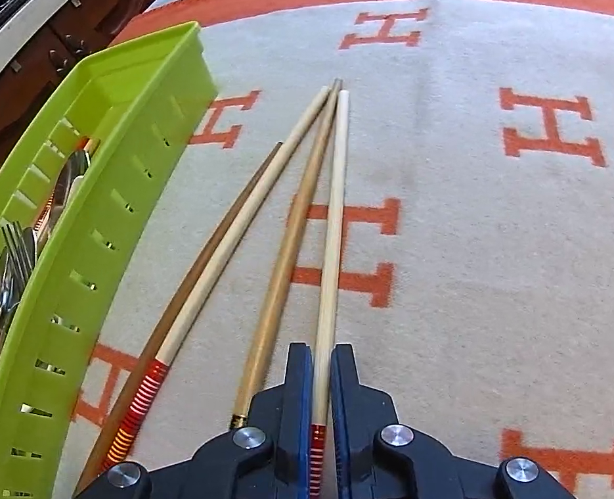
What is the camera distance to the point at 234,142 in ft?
0.725

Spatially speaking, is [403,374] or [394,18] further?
[394,18]

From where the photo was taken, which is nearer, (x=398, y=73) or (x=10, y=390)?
(x=10, y=390)

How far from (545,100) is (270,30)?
0.676 ft

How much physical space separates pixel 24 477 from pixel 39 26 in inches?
21.28

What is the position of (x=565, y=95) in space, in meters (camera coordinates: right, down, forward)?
(0.134, -0.082, 0.169)

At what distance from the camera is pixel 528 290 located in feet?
0.435

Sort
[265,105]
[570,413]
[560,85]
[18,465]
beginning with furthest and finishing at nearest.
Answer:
[265,105] → [560,85] → [18,465] → [570,413]

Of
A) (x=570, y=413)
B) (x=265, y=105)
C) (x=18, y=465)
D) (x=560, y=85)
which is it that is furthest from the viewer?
(x=265, y=105)

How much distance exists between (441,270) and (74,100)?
292 mm

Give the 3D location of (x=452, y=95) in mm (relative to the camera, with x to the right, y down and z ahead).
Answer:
(75, -80, 190)

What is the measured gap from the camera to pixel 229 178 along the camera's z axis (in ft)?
0.680

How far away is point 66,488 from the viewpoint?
0.481 ft

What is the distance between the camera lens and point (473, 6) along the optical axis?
22.7cm

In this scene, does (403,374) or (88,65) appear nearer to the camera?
(403,374)

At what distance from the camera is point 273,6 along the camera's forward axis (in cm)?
30.2

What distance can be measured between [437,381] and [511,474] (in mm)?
67

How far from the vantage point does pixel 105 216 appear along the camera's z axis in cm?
18.1

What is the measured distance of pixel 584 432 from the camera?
0.102 m

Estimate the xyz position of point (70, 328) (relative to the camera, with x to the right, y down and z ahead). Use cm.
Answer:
(-11.3, 3.7, 16.7)

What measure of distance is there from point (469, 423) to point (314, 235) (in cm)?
9.9

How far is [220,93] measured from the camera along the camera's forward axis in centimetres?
25.2
